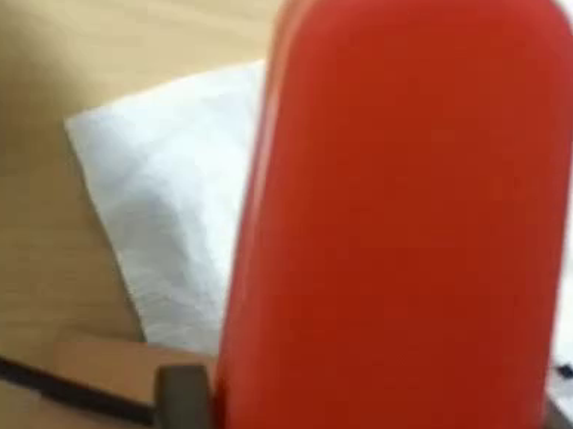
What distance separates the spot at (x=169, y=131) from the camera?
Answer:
31.3 centimetres, roughly.
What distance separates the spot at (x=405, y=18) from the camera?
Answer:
13.5 centimetres, roughly.
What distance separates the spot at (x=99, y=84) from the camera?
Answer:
31.0 centimetres, roughly.
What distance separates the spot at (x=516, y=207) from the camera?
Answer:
14.1 centimetres, roughly.
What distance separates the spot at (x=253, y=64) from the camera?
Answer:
30.9 centimetres, roughly.
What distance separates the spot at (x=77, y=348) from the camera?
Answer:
32.2 centimetres, roughly.
